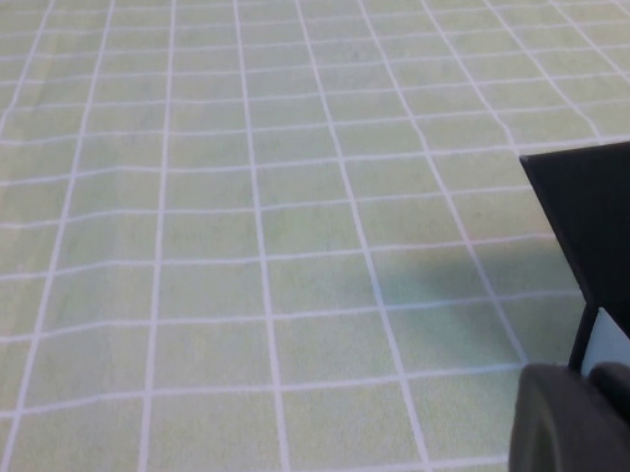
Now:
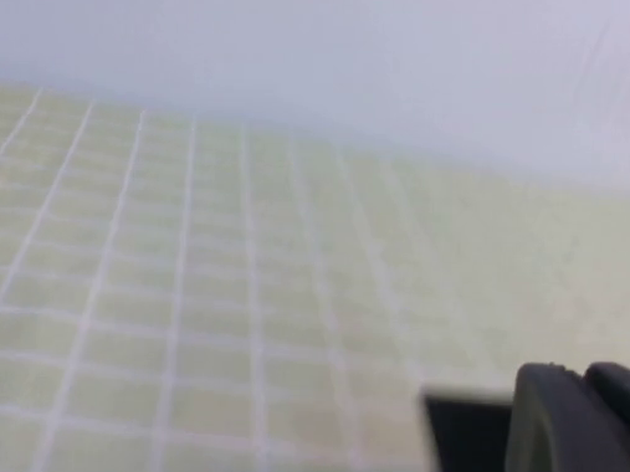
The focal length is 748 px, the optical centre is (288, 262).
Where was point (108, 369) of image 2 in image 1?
[198, 209]
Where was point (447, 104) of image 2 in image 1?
out of view
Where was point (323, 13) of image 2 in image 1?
out of view
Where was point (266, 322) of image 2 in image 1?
[345, 133]
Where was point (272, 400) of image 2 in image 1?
[368, 205]
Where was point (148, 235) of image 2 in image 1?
[205, 75]
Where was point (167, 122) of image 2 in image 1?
out of view
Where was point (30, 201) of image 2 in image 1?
[81, 69]
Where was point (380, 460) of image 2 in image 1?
[493, 239]
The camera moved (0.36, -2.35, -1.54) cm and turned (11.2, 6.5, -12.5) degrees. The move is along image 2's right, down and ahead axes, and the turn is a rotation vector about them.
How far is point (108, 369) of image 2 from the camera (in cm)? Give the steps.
Match in image 1: (198, 209)
Lens distortion: small
Corrected for the turn = (198, 209) rotated by (-11.2, -6.5, 12.5) degrees = (108, 327)
Parallax in y = 327 − 369 = -42 px
Pixels from centre = 327 − 262 = 65 px
Depth = (focal length × move down − pixels from centre × move ahead) / parallax = (748 × (-2.35) − 65 × (-1.54)) / (-42) = (-1757.8 − (-100.1)) / (-42) = -1657.7 / (-42) = 39.5 cm
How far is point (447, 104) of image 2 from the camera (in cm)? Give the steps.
Match in image 1: out of view, so can't triangulate
Estimated depth ≈ 80.6 cm
